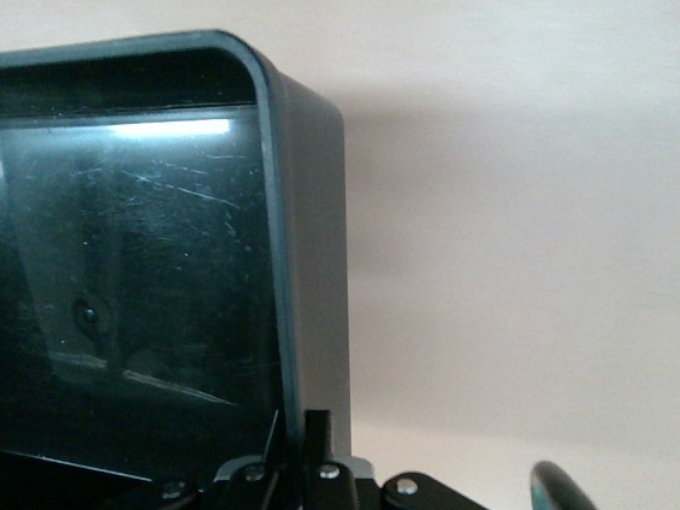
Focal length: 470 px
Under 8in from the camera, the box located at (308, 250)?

Yes

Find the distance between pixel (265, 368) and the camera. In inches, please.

Approx. 9.4in

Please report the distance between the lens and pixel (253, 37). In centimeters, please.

Approx. 33.2cm

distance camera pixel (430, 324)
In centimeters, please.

Approx. 37.8cm

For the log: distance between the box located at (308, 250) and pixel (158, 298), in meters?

Approx. 0.136m

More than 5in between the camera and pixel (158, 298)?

Yes

